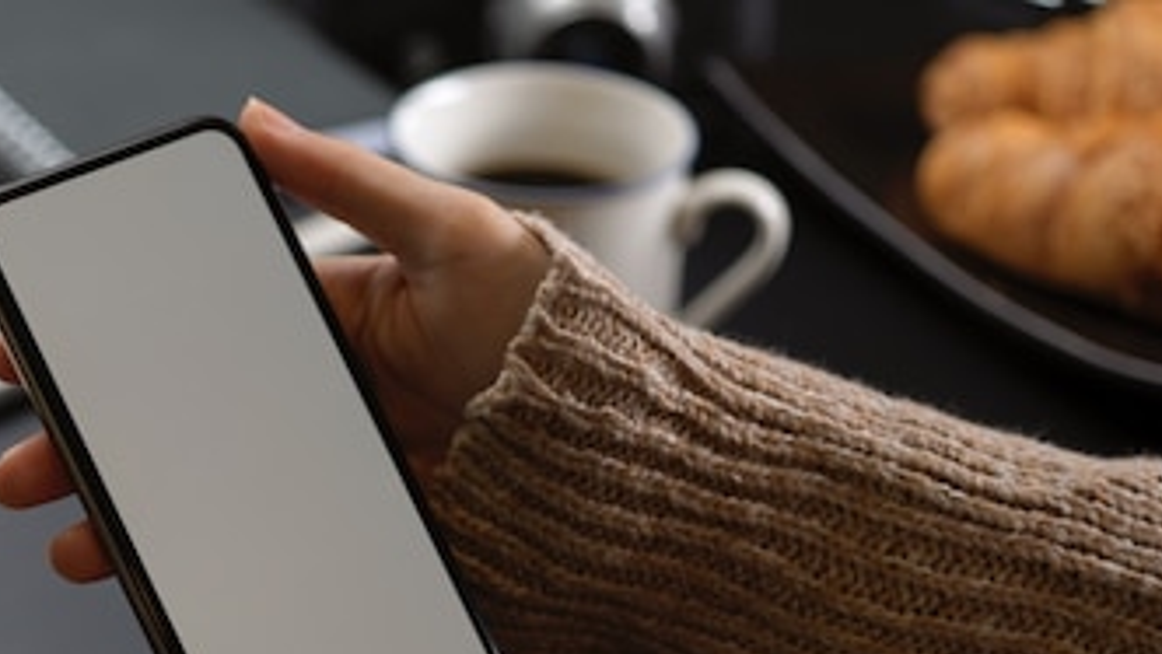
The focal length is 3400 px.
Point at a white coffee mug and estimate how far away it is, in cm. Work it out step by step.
Location: (596, 173)
Edges: (411, 89), (782, 260)
Size in the image = sqrt((782 - 411)^2 + (260 - 89)^2) = 409 px
Physical size: about 10.6 cm
Depth = focal length * physical size / size in the image = 3400 * 10.6 / 409 = 88.1 cm
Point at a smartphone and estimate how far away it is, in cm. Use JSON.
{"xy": [232, 456], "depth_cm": 73.3}
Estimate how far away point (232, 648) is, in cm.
72.0
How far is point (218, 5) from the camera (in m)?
1.021
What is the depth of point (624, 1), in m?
0.965
